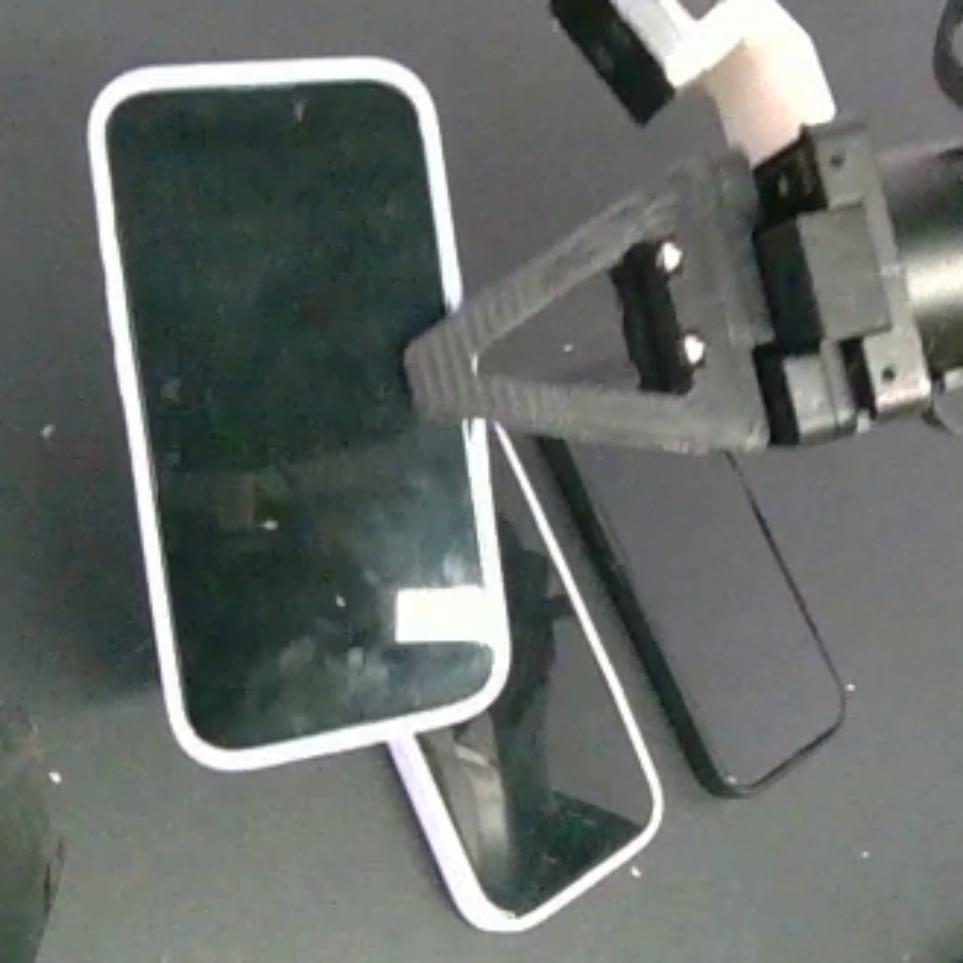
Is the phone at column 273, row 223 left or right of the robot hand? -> Left
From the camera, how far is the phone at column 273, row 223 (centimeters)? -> About 25.0 cm
